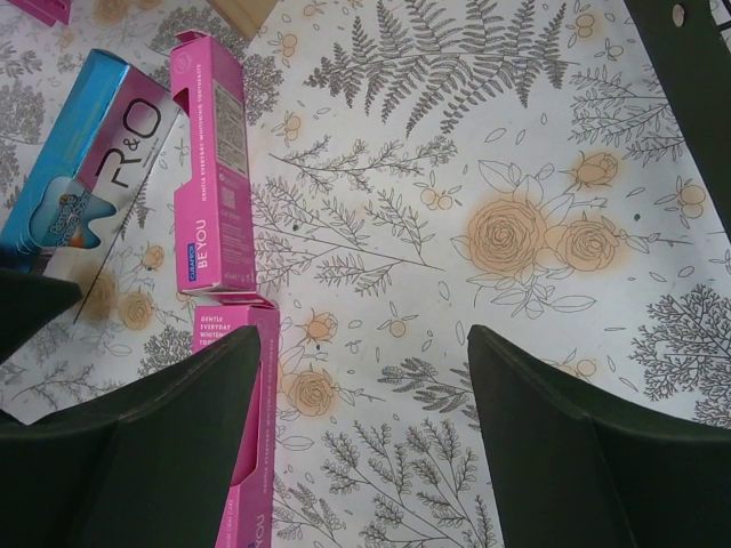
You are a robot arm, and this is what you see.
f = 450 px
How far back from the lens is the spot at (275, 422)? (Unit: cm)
Approximately 26.4cm.
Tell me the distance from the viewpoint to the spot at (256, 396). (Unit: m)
Approximately 0.253m.
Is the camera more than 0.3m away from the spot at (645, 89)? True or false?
False.
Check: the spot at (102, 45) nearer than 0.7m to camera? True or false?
True.
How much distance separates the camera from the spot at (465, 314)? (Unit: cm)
Approximately 24.2cm.
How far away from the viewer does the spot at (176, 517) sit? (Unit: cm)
Approximately 8.6cm.
